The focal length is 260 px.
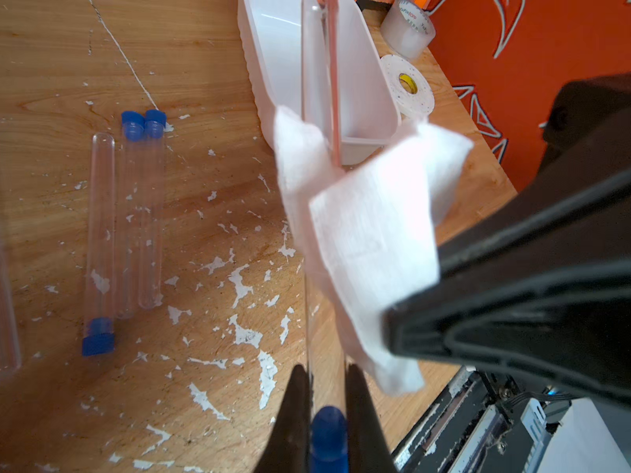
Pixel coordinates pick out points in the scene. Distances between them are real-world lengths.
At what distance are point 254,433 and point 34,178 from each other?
0.239 metres

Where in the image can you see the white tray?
(362, 82)

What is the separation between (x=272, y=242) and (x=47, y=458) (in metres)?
0.187

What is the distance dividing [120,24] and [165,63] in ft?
0.171

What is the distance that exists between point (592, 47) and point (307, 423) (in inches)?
26.84

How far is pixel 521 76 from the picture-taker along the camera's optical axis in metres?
0.500

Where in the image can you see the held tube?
[315, 74]

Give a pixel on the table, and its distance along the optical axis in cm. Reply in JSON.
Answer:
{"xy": [31, 61], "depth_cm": 23.1}

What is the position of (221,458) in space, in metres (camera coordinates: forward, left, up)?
(0.195, 0.065, -0.145)

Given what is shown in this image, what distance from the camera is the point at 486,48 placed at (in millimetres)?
530

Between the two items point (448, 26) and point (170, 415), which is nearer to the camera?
point (170, 415)

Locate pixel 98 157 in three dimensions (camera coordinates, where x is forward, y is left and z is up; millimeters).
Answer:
(227, 176, 61)

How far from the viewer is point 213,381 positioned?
8.17 inches

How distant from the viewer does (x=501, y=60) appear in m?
0.517

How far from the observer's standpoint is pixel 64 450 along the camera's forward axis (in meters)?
0.169

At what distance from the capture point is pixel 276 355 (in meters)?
0.230

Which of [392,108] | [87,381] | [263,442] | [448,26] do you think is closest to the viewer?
[87,381]

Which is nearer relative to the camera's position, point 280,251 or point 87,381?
point 87,381

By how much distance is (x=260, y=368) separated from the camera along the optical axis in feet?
0.730

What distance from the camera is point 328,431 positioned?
0.255 feet
